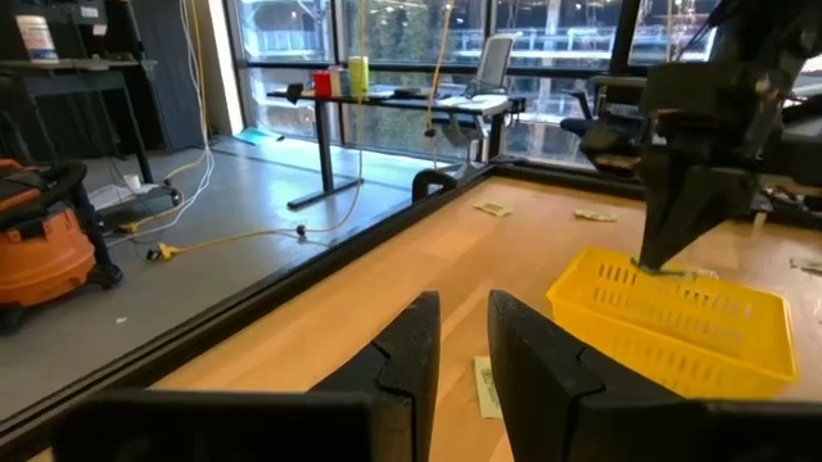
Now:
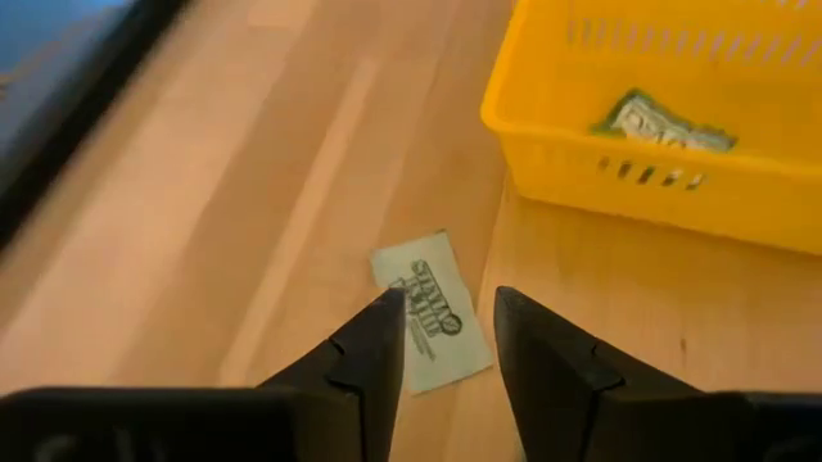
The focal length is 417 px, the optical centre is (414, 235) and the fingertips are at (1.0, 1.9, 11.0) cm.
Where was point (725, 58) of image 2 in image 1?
[677, 326]
